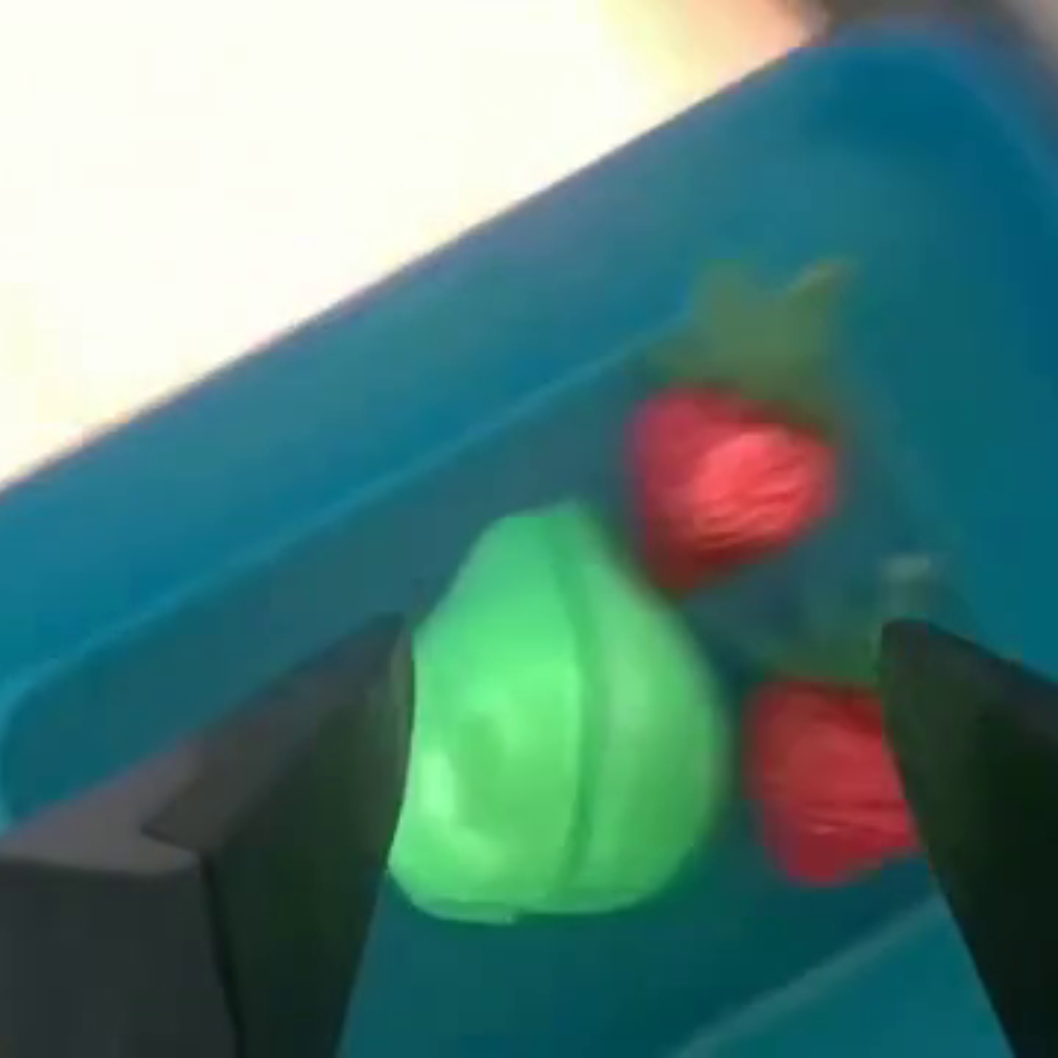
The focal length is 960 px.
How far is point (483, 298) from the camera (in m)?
0.12
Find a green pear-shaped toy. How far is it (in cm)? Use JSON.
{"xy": [568, 759], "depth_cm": 12.3}
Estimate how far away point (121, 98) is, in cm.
17.9
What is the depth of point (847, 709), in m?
0.14
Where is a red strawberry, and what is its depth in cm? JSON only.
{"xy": [818, 768], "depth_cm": 14.1}
